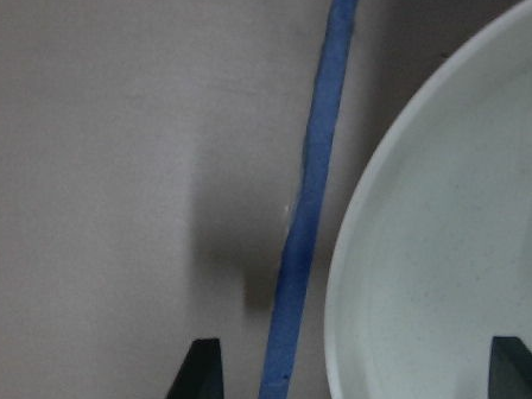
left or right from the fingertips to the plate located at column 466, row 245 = right
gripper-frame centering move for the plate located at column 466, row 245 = 38mm to the right, 27mm up
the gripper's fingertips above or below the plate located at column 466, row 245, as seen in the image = below
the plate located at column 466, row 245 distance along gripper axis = 33mm
